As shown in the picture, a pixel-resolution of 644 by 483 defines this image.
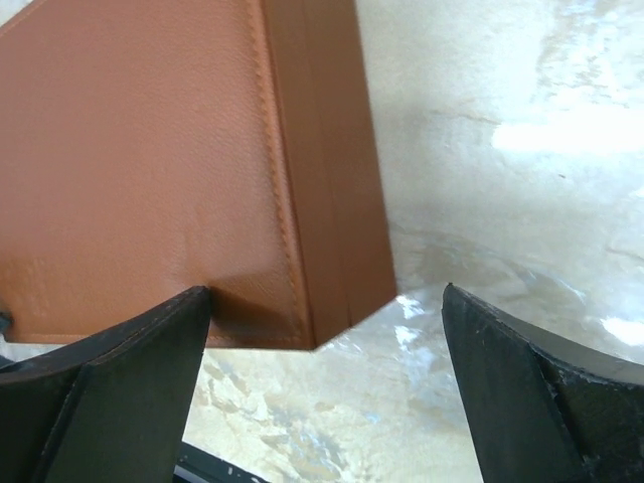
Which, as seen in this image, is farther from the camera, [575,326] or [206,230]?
[575,326]

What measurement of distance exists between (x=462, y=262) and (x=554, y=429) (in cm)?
11.8

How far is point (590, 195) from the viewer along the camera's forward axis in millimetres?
161

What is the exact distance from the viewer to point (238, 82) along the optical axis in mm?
133

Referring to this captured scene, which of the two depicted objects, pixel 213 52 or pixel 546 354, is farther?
pixel 213 52

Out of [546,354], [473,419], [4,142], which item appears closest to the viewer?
[546,354]

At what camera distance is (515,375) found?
9.3 centimetres

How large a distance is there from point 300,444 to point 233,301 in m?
0.150

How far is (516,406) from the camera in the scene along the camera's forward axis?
92 mm

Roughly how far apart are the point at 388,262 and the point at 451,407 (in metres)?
0.080

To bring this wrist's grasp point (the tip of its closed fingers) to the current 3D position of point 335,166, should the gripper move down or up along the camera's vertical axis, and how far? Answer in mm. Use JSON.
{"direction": "up", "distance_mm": 51}

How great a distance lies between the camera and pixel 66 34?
17.6 cm

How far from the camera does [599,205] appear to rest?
0.160 meters

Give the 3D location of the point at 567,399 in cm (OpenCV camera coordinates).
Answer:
(4.4, 2.8, 7.2)

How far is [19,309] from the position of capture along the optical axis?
0.748 ft

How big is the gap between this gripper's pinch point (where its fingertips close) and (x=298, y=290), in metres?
0.019

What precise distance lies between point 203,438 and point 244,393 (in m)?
0.061

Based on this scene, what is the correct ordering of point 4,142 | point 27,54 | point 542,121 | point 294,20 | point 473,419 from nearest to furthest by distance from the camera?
point 473,419 < point 294,20 < point 542,121 < point 27,54 < point 4,142

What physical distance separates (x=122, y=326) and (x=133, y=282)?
0.078 meters

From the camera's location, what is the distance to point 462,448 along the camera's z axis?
7.86 inches

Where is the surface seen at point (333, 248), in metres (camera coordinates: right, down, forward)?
(0.001, 0.000, 0.152)

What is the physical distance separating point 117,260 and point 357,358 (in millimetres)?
133

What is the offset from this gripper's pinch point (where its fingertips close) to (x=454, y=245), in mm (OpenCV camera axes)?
(61, -19, 41)

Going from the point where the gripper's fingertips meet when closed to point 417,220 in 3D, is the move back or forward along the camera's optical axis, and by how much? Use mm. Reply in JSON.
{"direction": "forward", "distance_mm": 48}

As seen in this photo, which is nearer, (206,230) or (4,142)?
(206,230)

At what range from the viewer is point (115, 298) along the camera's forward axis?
7.06 inches

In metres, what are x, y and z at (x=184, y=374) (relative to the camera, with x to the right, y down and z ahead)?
(-0.045, 0.039, 0.121)
